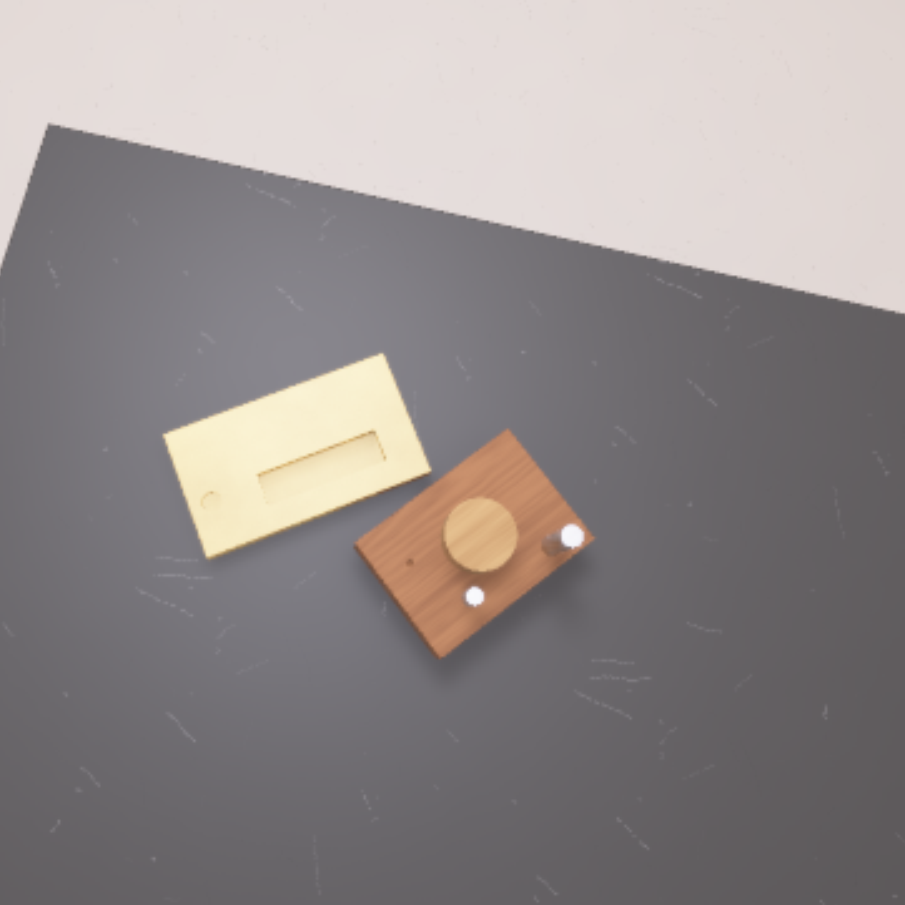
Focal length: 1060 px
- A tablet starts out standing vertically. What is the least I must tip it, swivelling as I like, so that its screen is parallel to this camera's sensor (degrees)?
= 78
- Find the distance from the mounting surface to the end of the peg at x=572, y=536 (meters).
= 0.052
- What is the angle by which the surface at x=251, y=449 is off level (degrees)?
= 0
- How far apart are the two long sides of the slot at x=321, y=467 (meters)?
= 0.019
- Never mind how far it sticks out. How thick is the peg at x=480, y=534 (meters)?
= 0.037
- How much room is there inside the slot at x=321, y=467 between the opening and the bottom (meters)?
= 0.009
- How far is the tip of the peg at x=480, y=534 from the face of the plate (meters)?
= 0.022
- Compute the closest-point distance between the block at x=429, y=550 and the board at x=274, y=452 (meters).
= 0.007
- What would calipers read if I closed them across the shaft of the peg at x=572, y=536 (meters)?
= 0.011
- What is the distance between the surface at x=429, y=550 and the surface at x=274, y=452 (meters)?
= 0.103
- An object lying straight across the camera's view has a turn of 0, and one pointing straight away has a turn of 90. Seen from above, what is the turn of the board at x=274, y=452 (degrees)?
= 22
